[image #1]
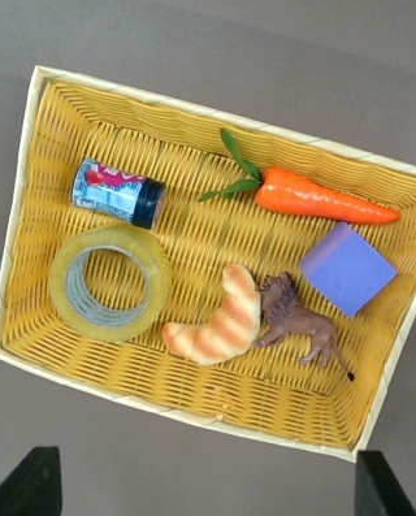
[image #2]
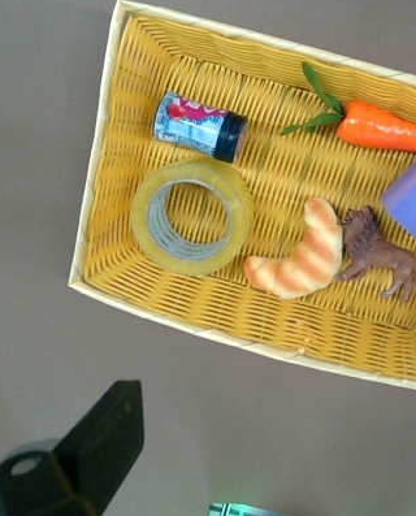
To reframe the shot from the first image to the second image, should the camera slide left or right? Left
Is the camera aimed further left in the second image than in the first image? Yes
